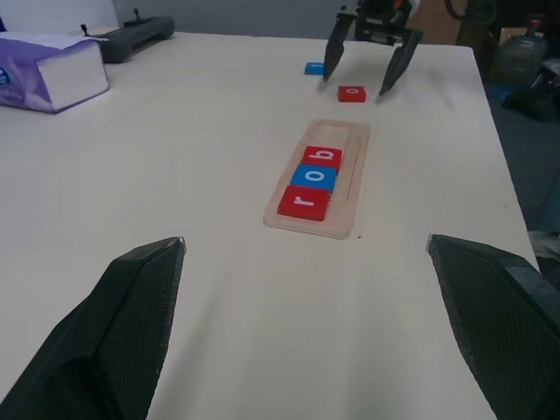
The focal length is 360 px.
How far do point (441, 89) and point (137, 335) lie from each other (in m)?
0.49

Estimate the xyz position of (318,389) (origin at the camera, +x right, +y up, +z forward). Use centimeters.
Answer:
(1.7, -8.0, 15.7)

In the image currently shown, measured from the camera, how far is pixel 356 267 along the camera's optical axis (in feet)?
0.71

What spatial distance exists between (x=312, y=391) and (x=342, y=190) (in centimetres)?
15.9

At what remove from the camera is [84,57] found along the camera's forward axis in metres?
0.44

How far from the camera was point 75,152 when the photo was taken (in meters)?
0.34

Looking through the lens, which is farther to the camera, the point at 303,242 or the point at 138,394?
the point at 303,242

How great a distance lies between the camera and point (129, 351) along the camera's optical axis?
0.07 metres

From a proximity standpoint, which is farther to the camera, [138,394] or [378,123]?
[378,123]

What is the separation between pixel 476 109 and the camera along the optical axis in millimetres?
415

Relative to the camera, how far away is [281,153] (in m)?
0.33

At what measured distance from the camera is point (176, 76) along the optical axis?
526mm

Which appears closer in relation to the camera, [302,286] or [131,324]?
[131,324]

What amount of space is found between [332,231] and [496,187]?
0.15m

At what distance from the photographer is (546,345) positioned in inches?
2.38

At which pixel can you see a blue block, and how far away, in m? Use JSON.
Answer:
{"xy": [314, 69], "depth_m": 0.514}

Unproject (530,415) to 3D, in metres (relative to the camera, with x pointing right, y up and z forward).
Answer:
(0.045, -0.037, 0.063)
